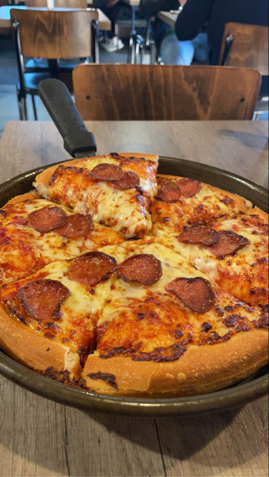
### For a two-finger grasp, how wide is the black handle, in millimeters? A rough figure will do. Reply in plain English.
From the image, the width of the black handle is estimated at 30 mm.

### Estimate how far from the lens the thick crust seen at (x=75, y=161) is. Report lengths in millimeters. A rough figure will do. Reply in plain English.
Looking through the camera, the thick crust seen at (x=75, y=161) is about 575 mm away.

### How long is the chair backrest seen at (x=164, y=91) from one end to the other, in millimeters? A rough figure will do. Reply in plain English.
Based on the photo, the length of the chair backrest seen at (x=164, y=91) is estimated at 341 mm.

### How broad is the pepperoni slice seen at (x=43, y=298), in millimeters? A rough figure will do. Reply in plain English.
The real-world width of the pepperoni slice seen at (x=43, y=298) is close to 41 mm.

